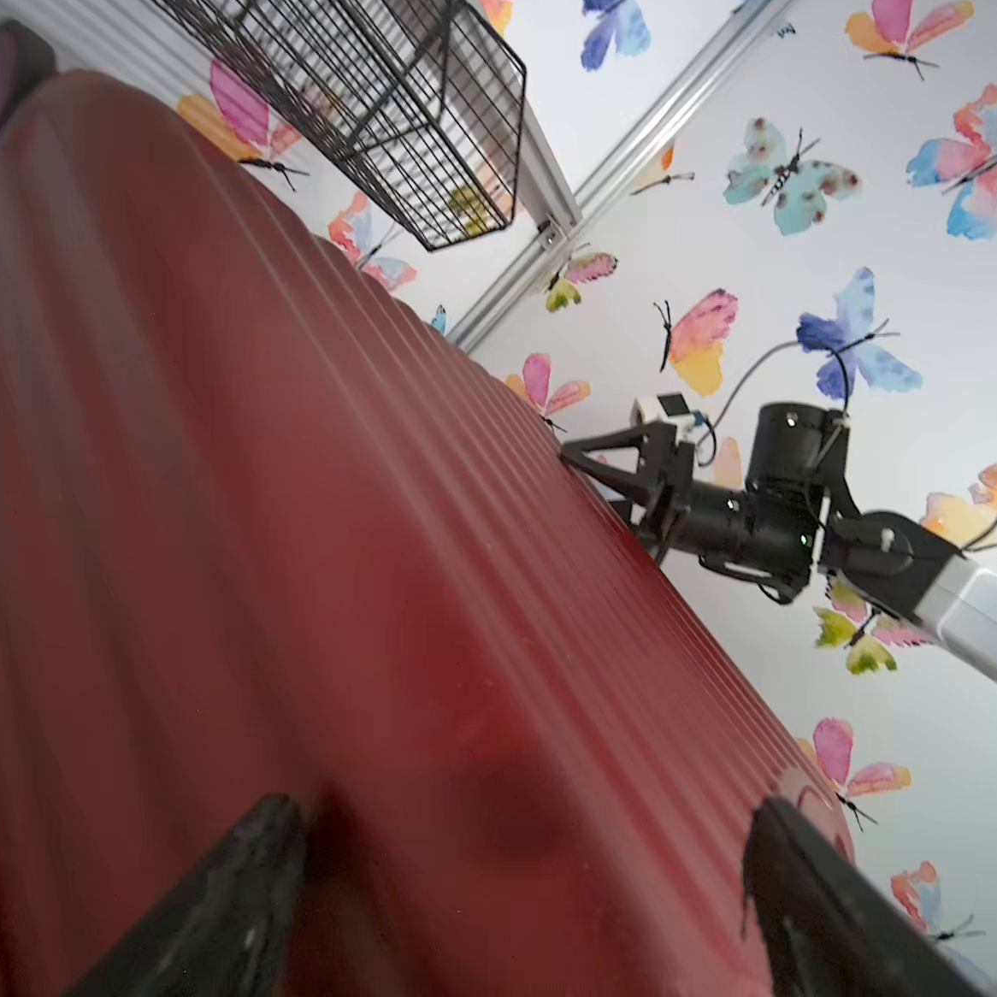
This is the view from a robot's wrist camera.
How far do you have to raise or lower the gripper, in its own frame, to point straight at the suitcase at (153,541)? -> 23 millimetres up.
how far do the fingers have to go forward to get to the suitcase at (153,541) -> 45 millimetres.
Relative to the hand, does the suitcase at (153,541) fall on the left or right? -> Left.
